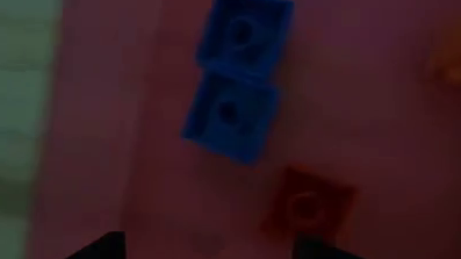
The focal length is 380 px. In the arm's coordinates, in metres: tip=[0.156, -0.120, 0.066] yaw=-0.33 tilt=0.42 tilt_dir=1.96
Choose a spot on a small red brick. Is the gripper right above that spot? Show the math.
Small red brick: pixel (303, 201)
Going straight down, the gripper lands at: (245, 213)
Gap right in the picture: about 0.027 m
Gap up in the picture: about 0.008 m
Picture right, in the arm's axes = (cos(yaw), sin(yaw)) = (cos(-0.33), sin(-0.33)) = (0.946, -0.324)
Picture up, in the arm's axes = (-sin(yaw), cos(yaw)) = (0.324, 0.946)
Move = gap right * picture right + gap up * picture up = 0.027 * (0.946, -0.324) + 0.008 * (0.324, 0.946) = (0.028, -0.001) m
New position = tip + move = (0.156, -0.120) + (0.028, -0.001) = (0.184, -0.121) m
Length of the move = sqrt(0.028^2 + (-0.001)^2) = 0.028 m
Lined up (within 0.02 m)? 0.028 >= 0.02, so no
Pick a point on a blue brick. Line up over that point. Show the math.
Blue brick: pixel (235, 76)
Going straight down, the gripper lands at: (245, 213)
Gap right in the picture: about -0.001 m
Gap up in the picture: about 0.060 m
Picture right, in the arm's axes = (cos(yaw), sin(yaw)) = (cos(-0.33), sin(-0.33)) = (0.946, -0.324)
Picture up, in the arm's axes = (-sin(yaw), cos(yaw)) = (0.324, 0.946)
Move = gap right * picture right + gap up * picture up = -0.001 * (0.946, -0.324) + 0.060 * (0.324, 0.946) = (0.018, 0.057) m
New position = tip + move = (0.156, -0.120) + (0.018, 0.057) = (0.174, -0.063) m
Length of the move = sqrt(0.018^2 + 0.057^2) = 0.060 m
Already lined up (within 0.02 m)? 0.060 >= 0.02, so no
